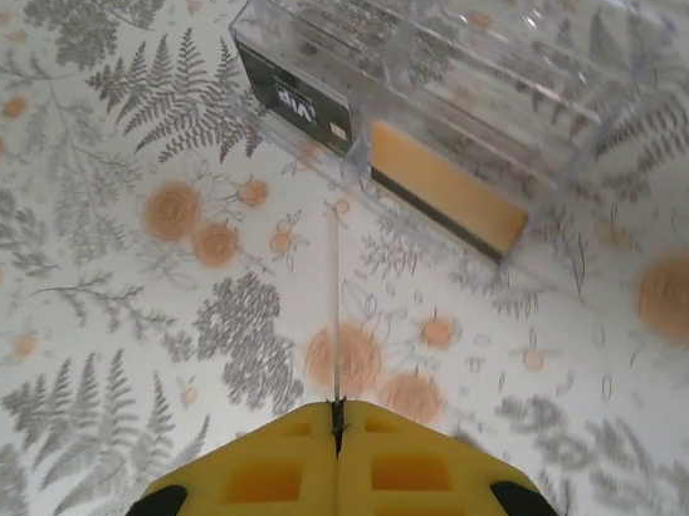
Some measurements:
If I'm looking through this camera, how far away is the spot at (596, 127)? -> 269 mm.
Along the viewing direction, how far away is the thin card located at (335, 300)? -> 278 mm.
What's the depth to the spot at (273, 183)? -> 303 mm.
how far is it the spot at (665, 48) to the thin card located at (335, 300) -> 232 mm.
How far from the spot at (483, 13) is the spot at (596, 127)? -> 100 mm.
